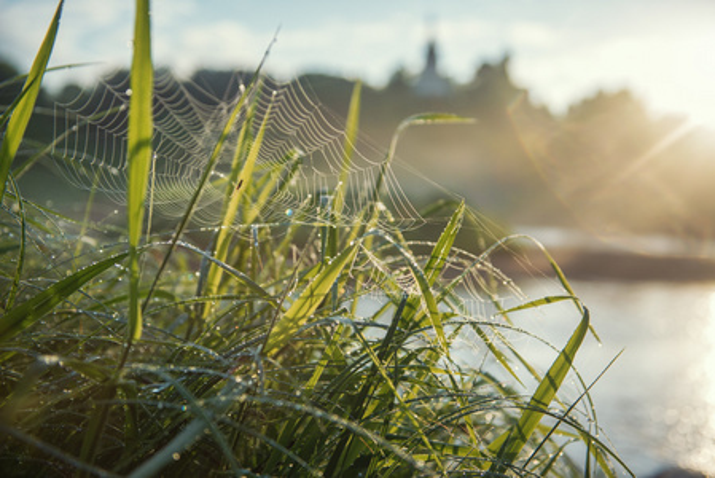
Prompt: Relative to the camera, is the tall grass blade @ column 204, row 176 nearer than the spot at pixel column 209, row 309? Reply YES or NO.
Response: YES

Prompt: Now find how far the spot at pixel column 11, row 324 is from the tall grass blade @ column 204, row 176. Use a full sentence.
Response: Measured in 3D, the distance from the tall grass blade @ column 204, row 176 to the spot at pixel column 11, row 324 is 198 mm.

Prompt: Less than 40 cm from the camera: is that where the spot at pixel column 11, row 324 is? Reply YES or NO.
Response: NO

